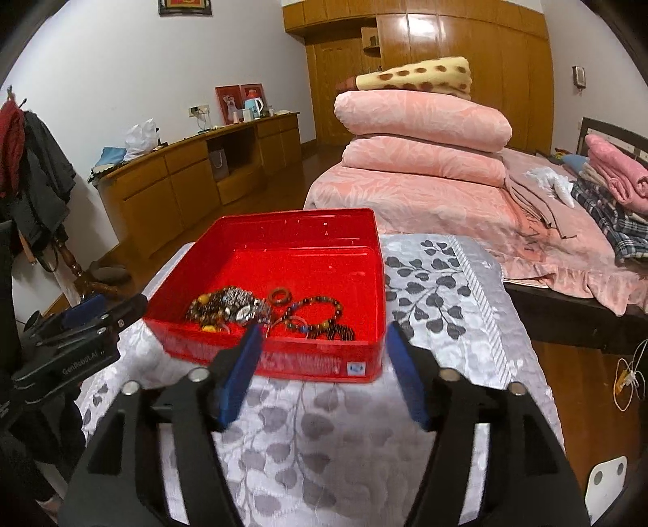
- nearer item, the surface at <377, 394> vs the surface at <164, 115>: the surface at <377, 394>
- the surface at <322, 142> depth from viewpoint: 3.74 m
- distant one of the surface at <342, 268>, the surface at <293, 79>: the surface at <293, 79>
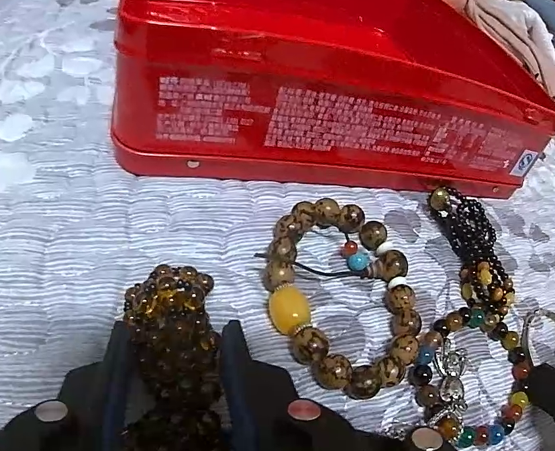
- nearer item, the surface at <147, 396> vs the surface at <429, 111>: the surface at <147, 396>
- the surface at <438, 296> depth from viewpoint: 0.17 m
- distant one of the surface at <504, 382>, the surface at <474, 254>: the surface at <474, 254>
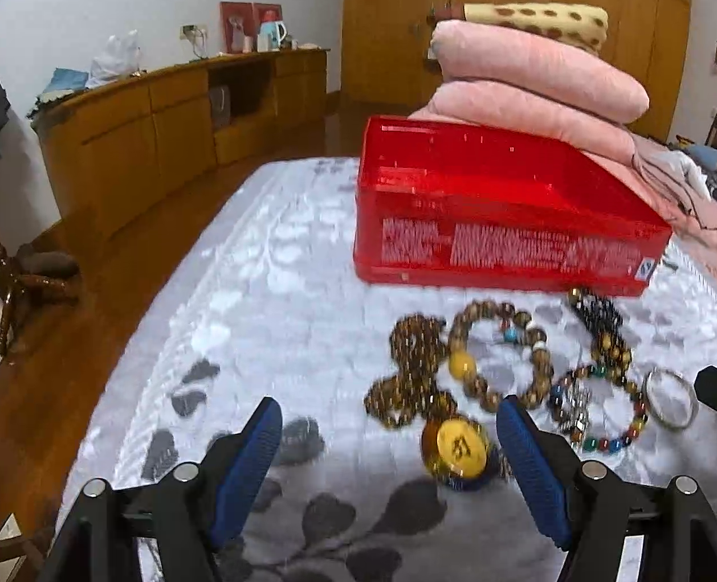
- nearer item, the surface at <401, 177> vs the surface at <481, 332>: the surface at <481, 332>
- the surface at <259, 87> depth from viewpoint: 1.93 m
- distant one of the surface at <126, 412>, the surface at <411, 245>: the surface at <411, 245>
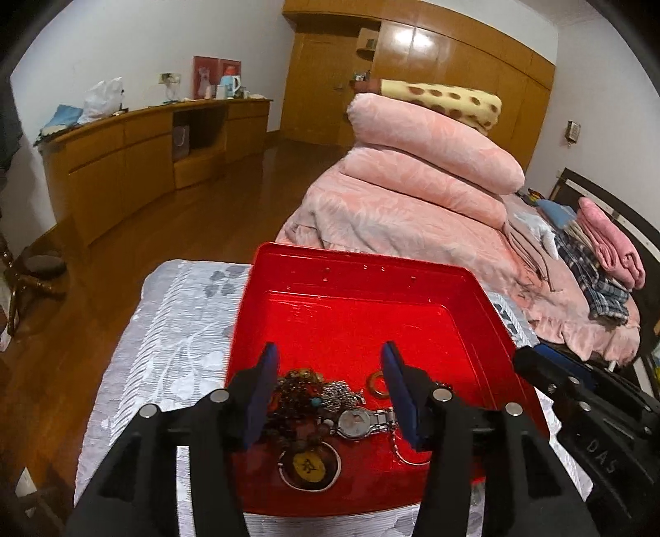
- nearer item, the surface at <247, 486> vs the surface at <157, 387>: the surface at <247, 486>
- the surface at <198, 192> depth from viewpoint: 1.51 m
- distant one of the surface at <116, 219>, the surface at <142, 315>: the surface at <116, 219>
